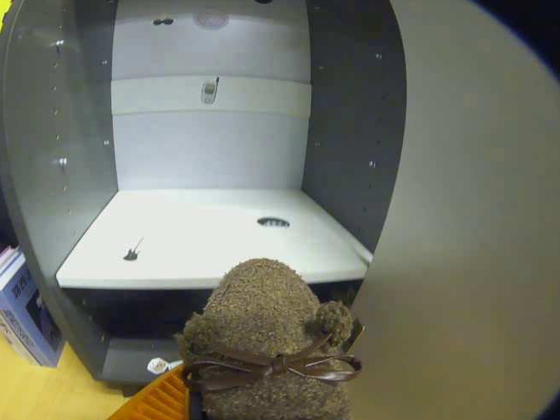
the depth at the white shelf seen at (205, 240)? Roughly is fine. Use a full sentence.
Seen from the camera, the white shelf seen at (205, 240) lies at a depth of 0.30 m.
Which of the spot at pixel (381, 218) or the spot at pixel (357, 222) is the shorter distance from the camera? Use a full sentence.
Between the spot at pixel (381, 218) and the spot at pixel (357, 222), the one that comes first in depth is the spot at pixel (381, 218).
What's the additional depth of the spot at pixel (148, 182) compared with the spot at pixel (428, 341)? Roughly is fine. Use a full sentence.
Along the depth axis, the spot at pixel (148, 182) lies beyond the spot at pixel (428, 341) by 0.25 m.
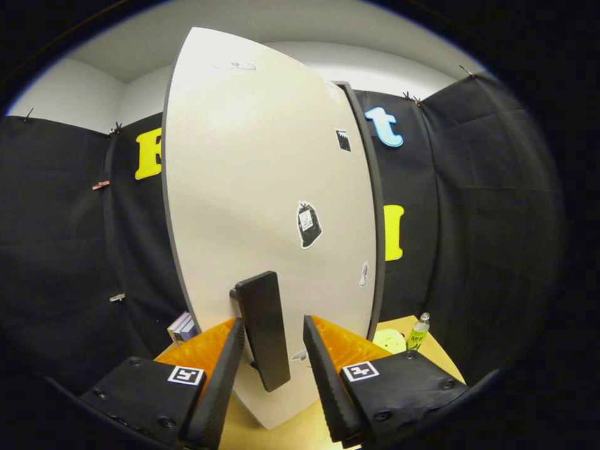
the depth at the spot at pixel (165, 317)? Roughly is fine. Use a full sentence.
Seen from the camera, the spot at pixel (165, 317) lies at a depth of 0.78 m.
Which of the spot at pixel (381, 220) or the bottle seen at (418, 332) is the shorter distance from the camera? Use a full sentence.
Between the spot at pixel (381, 220) and the bottle seen at (418, 332), the one that comes first in depth is the spot at pixel (381, 220).
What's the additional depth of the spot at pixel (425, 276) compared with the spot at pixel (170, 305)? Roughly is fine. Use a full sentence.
Along the depth axis, the spot at pixel (425, 276) lies beyond the spot at pixel (170, 305) by 0.19 m.
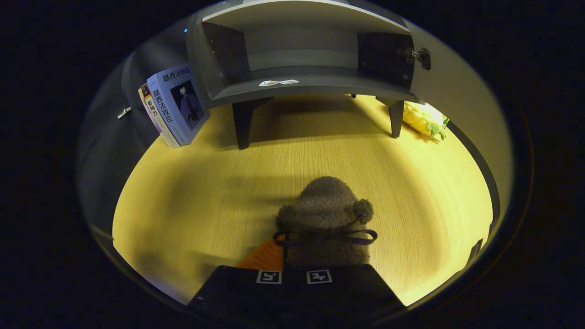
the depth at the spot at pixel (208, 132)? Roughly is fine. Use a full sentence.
Seen from the camera, the spot at pixel (208, 132) lies at a depth of 0.34 m.
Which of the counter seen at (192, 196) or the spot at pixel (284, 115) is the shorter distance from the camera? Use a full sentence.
Between the counter seen at (192, 196) and the spot at pixel (284, 115), the one that comes first in depth is the counter seen at (192, 196).
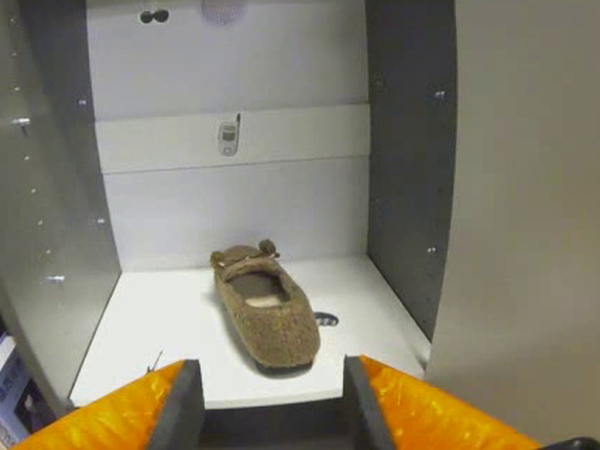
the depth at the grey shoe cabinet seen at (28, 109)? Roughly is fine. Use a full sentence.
Seen from the camera, the grey shoe cabinet seen at (28, 109) lies at a depth of 0.33 m.
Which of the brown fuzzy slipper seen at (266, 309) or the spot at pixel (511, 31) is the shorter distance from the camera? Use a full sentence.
Between the brown fuzzy slipper seen at (266, 309) and the spot at pixel (511, 31), the one that comes first in depth is the spot at pixel (511, 31).
